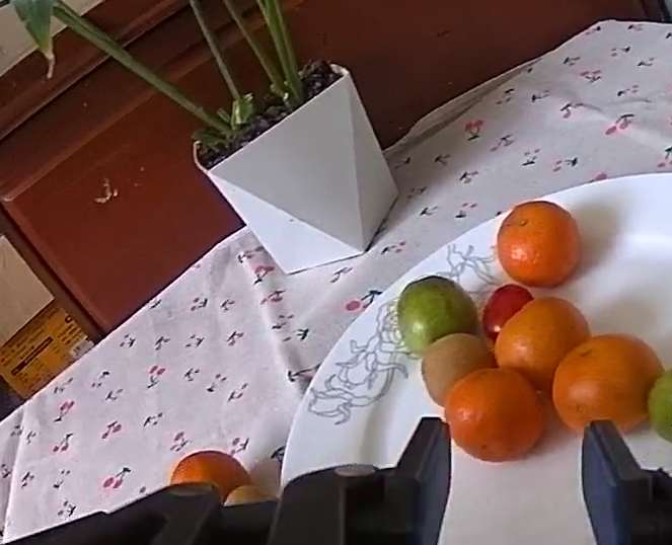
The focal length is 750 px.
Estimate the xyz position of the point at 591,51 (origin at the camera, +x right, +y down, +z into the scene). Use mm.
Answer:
(157, -141, 442)

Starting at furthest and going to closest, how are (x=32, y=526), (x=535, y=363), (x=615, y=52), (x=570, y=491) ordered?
(x=615, y=52) → (x=32, y=526) → (x=535, y=363) → (x=570, y=491)

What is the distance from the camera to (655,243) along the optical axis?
263 millimetres

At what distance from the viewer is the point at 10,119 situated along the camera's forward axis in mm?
408

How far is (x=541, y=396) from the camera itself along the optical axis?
236 millimetres

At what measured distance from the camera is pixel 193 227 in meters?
0.477

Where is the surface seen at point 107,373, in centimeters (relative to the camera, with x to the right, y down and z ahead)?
(-14.5, 6.2, 45.6)

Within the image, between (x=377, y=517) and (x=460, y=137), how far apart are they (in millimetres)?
378

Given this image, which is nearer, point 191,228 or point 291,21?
point 291,21

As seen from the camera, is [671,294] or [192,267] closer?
[671,294]

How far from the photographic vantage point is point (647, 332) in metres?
0.236

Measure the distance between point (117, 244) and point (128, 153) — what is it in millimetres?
60

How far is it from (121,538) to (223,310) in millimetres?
361

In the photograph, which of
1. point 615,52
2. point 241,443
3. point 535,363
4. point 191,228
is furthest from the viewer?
point 191,228

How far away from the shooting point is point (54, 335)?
2.080 ft

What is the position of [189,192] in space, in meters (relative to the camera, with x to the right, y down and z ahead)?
(-0.093, -0.049, 0.468)

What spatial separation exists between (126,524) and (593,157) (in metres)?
0.314

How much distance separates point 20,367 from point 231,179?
1.236ft

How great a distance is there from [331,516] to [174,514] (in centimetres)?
1.9

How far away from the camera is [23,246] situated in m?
0.464

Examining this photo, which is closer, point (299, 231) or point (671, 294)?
point (671, 294)

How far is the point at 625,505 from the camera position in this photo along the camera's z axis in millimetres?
91

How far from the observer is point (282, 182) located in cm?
37.7
